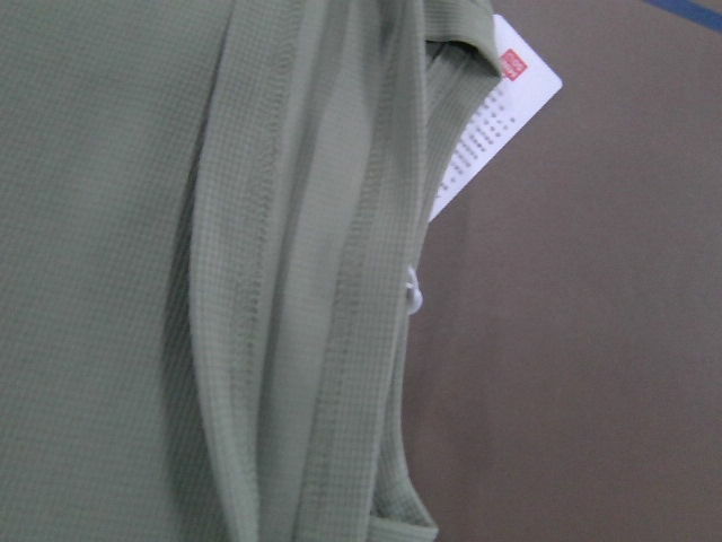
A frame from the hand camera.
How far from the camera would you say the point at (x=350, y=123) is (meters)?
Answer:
0.179 m
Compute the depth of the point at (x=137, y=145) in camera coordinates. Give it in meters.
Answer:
0.160 m
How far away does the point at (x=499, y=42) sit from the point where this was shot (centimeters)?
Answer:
20.9 cm
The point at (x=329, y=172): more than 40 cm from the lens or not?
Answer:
nope
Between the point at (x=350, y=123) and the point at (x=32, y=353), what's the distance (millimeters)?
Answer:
119 mm
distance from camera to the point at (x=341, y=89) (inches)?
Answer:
7.1 in
